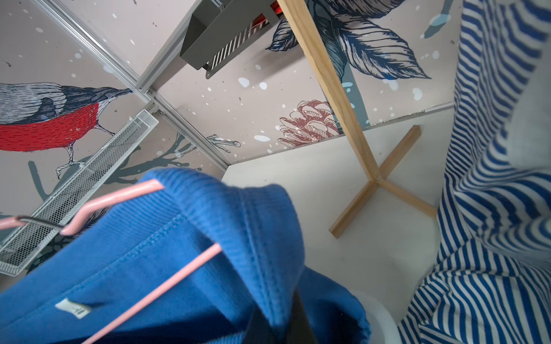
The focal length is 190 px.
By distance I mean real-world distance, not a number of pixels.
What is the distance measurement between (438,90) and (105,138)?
91.8 cm

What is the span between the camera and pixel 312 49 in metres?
0.24

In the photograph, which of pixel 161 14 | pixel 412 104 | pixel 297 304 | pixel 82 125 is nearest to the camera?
pixel 297 304

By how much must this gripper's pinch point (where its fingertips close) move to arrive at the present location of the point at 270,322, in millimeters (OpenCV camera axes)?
(-3, -2, -30)

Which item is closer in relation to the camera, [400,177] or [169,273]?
[169,273]

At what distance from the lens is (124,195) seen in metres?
0.08

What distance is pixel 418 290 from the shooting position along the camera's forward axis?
256 mm

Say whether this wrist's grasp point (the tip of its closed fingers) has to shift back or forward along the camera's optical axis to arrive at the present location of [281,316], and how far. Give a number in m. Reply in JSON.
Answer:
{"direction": "back", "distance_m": 0.030}

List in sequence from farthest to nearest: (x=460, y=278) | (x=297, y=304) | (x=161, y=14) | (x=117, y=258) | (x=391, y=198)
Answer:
(x=161, y=14)
(x=391, y=198)
(x=460, y=278)
(x=117, y=258)
(x=297, y=304)

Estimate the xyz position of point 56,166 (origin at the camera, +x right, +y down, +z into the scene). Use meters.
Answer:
(-0.595, -0.009, 0.522)

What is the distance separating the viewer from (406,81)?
0.44m

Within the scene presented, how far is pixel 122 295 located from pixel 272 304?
0.11m

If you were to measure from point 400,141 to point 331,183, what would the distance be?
0.544 ft

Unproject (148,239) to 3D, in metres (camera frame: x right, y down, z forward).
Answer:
(-0.062, 0.031, 0.093)

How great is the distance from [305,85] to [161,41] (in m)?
0.42

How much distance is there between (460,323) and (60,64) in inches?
38.36

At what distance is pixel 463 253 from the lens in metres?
0.23

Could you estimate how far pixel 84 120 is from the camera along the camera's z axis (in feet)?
1.88

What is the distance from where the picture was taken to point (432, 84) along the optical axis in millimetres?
427

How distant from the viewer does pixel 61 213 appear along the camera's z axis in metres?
0.49

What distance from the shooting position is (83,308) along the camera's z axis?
0.11 meters

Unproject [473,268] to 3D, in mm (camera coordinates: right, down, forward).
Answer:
(220, 103, 216)

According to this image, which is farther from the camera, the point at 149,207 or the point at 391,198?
the point at 391,198

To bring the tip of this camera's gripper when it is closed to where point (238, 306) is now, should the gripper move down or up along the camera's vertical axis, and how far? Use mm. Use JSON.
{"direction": "down", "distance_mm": 21}

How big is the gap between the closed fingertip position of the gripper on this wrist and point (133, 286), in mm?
86

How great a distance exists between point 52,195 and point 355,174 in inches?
30.12

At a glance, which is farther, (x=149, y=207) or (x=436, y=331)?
(x=436, y=331)
